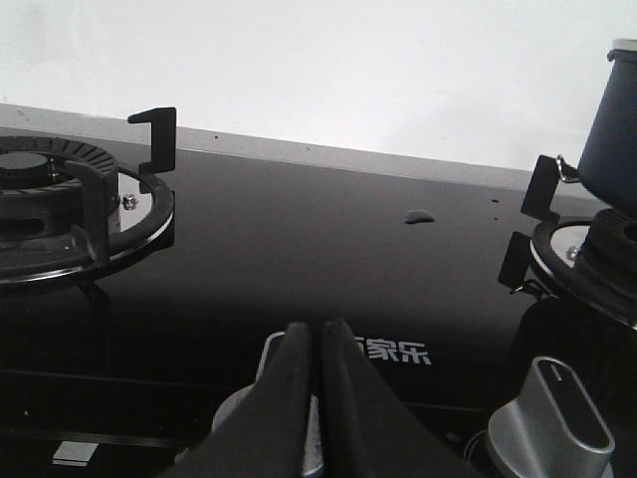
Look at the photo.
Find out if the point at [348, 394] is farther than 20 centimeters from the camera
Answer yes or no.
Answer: no
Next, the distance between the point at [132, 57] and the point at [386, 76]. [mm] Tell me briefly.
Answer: The point at [132, 57] and the point at [386, 76] are 269 millimeters apart.
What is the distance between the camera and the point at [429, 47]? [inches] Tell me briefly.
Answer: The z-distance from the camera to the point at [429, 47] is 20.6 inches.
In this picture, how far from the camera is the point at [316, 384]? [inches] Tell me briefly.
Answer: From where the picture was taken, the point at [316, 384] is about 3.7 inches away.
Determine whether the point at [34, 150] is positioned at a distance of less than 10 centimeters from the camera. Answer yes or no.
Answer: no
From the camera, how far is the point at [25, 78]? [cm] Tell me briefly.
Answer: The estimated depth of the point at [25, 78] from the camera is 52.3 centimeters.
